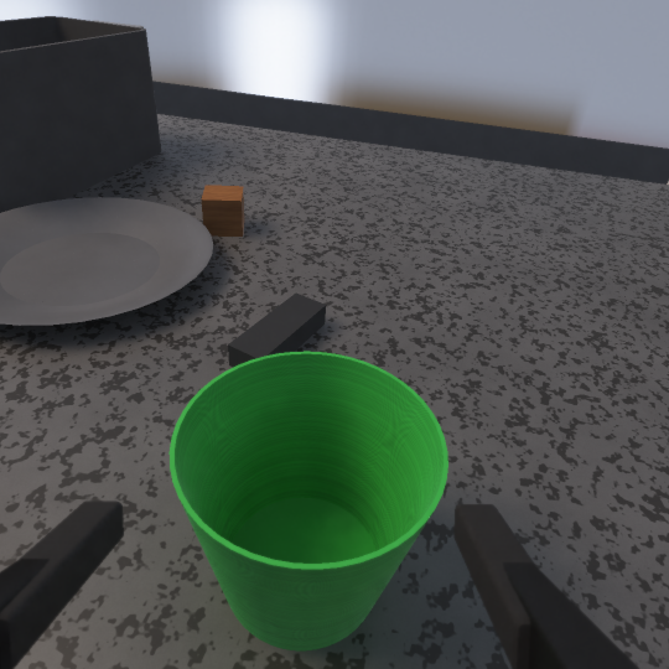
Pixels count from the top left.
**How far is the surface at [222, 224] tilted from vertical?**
0°.

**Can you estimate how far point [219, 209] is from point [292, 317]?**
0.167 meters.

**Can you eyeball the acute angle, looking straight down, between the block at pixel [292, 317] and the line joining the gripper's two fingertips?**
60°.

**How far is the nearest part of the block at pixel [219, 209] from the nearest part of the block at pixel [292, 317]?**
0.131 meters.

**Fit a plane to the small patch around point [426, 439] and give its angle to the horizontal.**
81°.

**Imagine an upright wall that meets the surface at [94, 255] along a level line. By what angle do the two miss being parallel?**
90°.

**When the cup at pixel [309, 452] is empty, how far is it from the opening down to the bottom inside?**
0.082 meters.

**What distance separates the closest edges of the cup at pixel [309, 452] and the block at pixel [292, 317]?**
0.086 meters.

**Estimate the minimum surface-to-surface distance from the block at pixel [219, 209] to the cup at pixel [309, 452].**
0.282 meters.

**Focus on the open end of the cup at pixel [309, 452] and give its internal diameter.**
0.092 meters.

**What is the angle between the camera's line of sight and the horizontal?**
37°.

